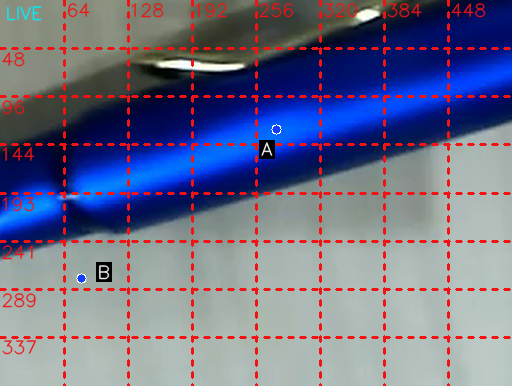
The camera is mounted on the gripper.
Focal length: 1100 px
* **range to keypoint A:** 105 millimetres
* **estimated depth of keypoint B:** 127 millimetres
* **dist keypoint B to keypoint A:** 35 millimetres
